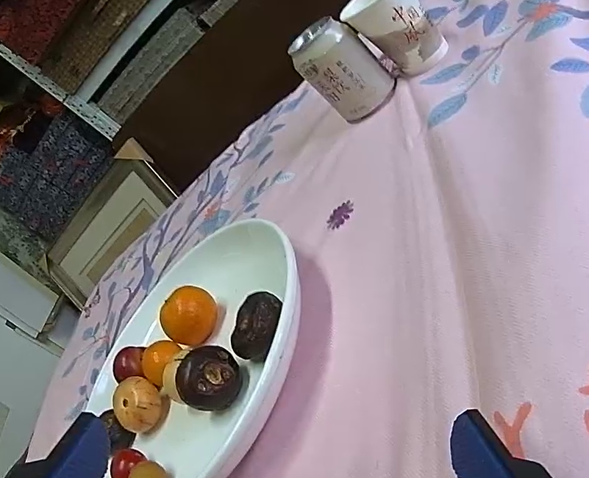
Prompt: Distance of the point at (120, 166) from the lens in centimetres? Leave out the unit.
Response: 127.6

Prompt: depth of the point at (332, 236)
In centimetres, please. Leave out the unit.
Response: 32.2

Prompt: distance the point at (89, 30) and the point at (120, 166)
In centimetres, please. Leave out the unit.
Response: 42.4

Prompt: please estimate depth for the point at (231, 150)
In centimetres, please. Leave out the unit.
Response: 64.0

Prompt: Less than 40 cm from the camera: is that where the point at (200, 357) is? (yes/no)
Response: Yes

